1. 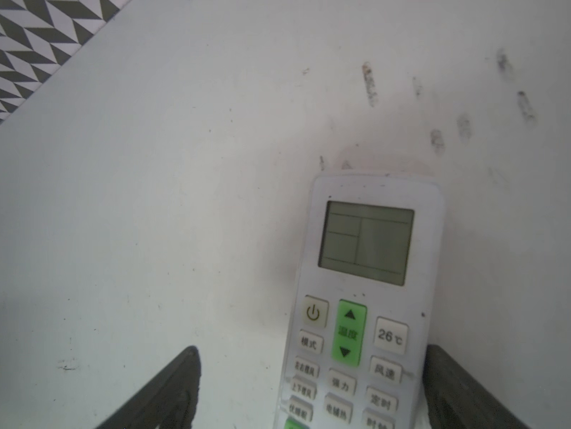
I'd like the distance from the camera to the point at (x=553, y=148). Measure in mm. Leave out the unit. 76
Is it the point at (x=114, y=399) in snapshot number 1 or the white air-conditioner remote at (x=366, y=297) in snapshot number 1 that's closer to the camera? white air-conditioner remote at (x=366, y=297) in snapshot number 1
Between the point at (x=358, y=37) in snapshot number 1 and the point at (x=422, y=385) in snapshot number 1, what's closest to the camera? point at (x=422, y=385) in snapshot number 1
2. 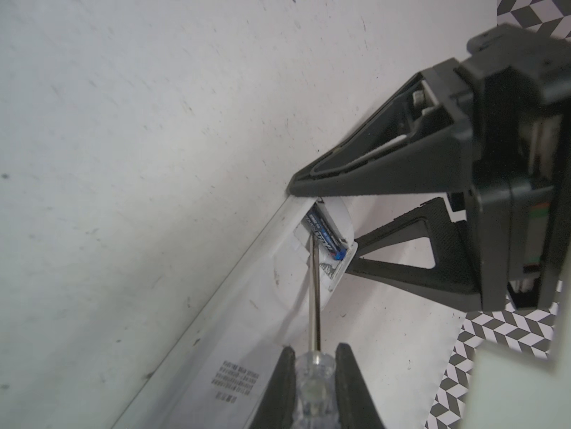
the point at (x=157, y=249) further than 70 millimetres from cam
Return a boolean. true
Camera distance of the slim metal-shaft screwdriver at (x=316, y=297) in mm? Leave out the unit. 105
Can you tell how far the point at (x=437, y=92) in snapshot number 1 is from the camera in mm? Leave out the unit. 96
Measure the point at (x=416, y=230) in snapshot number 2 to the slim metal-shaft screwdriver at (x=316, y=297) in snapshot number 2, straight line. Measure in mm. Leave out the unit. 89
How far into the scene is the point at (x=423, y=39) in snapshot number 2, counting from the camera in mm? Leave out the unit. 200
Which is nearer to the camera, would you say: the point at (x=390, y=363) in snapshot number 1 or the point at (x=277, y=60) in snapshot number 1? point at (x=390, y=363) in snapshot number 1
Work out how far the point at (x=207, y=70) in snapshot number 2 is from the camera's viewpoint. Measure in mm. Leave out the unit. 97
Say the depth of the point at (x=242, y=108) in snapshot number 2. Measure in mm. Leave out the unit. 107
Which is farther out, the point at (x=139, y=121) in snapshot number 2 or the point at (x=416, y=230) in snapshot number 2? point at (x=416, y=230) in snapshot number 2
